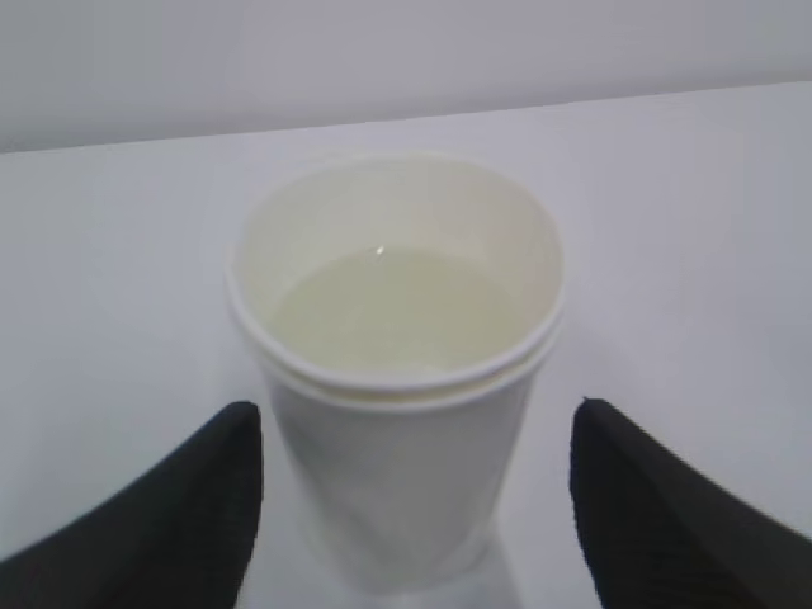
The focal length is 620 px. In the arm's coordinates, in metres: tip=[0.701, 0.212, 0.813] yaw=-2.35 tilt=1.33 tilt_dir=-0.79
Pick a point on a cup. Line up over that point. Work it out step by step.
Cup: pixel (399, 496)
Where the gripper would land: (407, 587)
Gap right in the picture: about -0.002 m
Gap up in the picture: about 0.025 m
Picture right, in the arm's axes = (cos(yaw), sin(yaw)) = (cos(-2.35), sin(-2.35)) = (-0.703, -0.711)
Picture up, in the arm's axes = (-sin(yaw), cos(yaw)) = (0.711, -0.703)
Move = gap right * picture right + gap up * picture up = -0.002 * (-0.703, -0.711) + 0.025 * (0.711, -0.703) = (0.019, -0.016) m
Target = tip + move = (0.701, 0.212) + (0.019, -0.016) = (0.720, 0.196) m
Length of the move = sqrt(0.019^2 + (-0.016)^2) = 0.025 m
Lined up before the move (within 0.02 m)? 0.025 >= 0.02, so no
